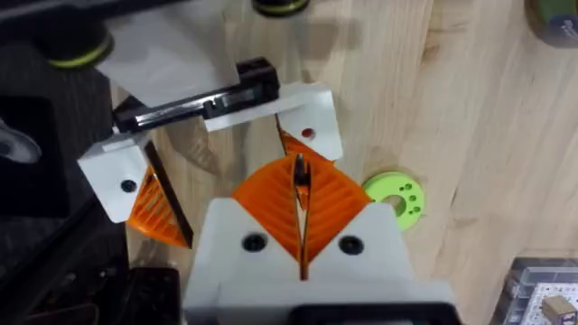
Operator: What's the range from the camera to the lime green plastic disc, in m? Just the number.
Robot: 0.444
